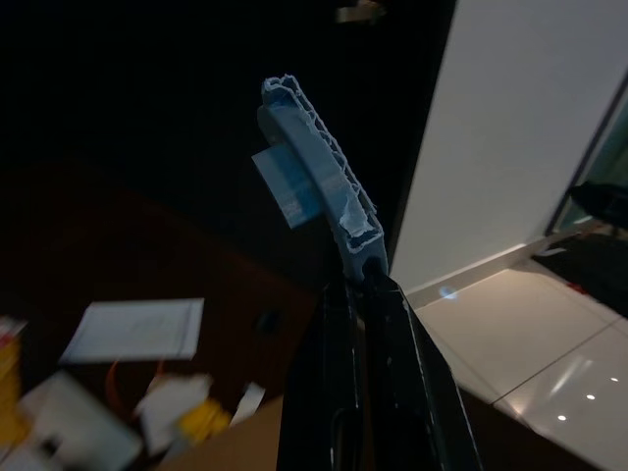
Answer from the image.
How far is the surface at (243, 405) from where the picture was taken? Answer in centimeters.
25.3cm

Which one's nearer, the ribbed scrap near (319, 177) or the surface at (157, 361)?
the ribbed scrap near (319, 177)

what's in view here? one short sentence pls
A dark gripper with a bluish corrugated scrap, blurry white and yellow items on a dark brown surface, a pale wall and a shiny tiled floor.

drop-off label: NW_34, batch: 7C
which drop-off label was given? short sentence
The drop-off label is NW_34.

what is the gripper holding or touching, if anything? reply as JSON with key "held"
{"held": "bluish corrugated scrap, looks like cardboard"}

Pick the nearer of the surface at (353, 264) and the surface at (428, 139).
the surface at (353, 264)

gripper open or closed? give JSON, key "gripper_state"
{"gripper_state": "closed"}

